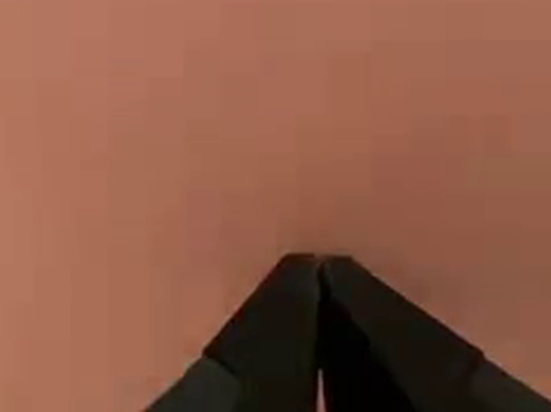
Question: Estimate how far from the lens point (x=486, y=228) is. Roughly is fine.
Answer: 0.11 meters

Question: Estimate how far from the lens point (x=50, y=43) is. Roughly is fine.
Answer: 0.12 meters

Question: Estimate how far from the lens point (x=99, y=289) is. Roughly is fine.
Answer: 0.12 meters

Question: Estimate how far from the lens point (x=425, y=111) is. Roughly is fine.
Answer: 0.11 meters

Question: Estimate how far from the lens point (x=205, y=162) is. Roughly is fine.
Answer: 0.11 meters

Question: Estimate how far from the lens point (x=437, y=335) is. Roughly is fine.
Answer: 0.08 meters

